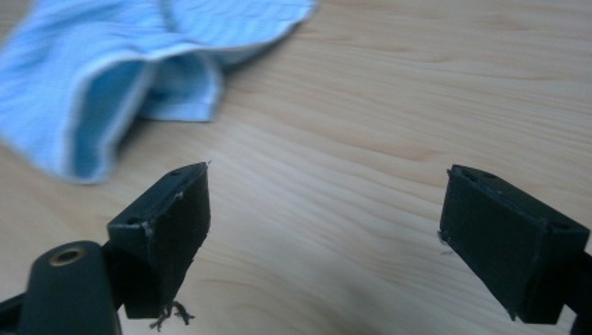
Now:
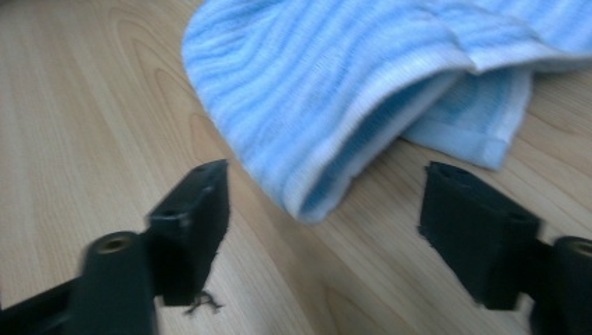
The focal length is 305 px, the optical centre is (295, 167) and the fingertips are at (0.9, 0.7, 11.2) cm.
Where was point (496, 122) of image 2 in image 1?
[203, 94]
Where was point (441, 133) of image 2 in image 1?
[175, 109]
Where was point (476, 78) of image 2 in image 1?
[187, 72]
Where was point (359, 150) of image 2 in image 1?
[110, 127]
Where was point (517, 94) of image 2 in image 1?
[206, 75]
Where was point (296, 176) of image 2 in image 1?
[54, 145]
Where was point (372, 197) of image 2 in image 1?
[136, 158]
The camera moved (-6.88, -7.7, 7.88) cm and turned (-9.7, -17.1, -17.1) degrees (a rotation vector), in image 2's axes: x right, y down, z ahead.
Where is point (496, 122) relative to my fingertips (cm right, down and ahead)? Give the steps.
Same point in image 1: (203, 94)
Lens distortion: small
Corrected for the turn = (203, 94) rotated by (9.7, 17.1, 17.1) degrees = (327, 29)
Disparity in x = 327 - 496 = -169 px
Pixels from centre = 327 - 295 = 32 px
Depth = (focal length * move right - pixels from centre * move ahead) / disparity = (305 * (-6.88) - 32 * 7.88) / (-169) = (-2098.4 - 252.16) / (-169) = -2350.56 / (-169) = 13.9 cm
Right of the camera = (x - centre x) * depth / focal length = (496 - 295) * 13.9 / 305 = 9.2 cm
Down from the camera = (y - centre y) * depth / focal length = (122 - 167) * 13.9 / 305 = -2.1 cm
From the fingertips = (right, down, depth) - fingertips = (9.2, -2.1, 13.9) - (0.9, 0.7, 11.2) = (8.3, -2.8, 2.7) cm
Is that point where the fingertips would close? no
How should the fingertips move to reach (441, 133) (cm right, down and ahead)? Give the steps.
Same point in image 1: (175, 109)
Lens distortion: small
Corrected for the turn = (175, 109) rotated by (9.7, 17.1, 17.1) degrees = (296, 39)
Disparity in x = 296 - 441 = -145 px
Pixels from centre = 296 - 295 = 1 px
Depth = (focal length * move right - pixels from centre * move ahead) / disparity = (305 * (-6.88) - 1 * 7.88) / (-145) = (-2098.4 - 7.88) / (-145) = -2106.28 / (-145) = 14.5 cm
Right of the camera = (x - centre x) * depth / focal length = (441 - 295) * 14.5 / 305 = 6.9 cm
Down from the camera = (y - centre y) * depth / focal length = (133 - 167) * 14.5 / 305 = -1.6 cm
From the fingertips = (right, down, depth) - fingertips = (6.9, -1.6, 14.5) - (0.9, 0.7, 11.2) = (6.0, -2.3, 3.3) cm
Is that point where the fingertips would close? no
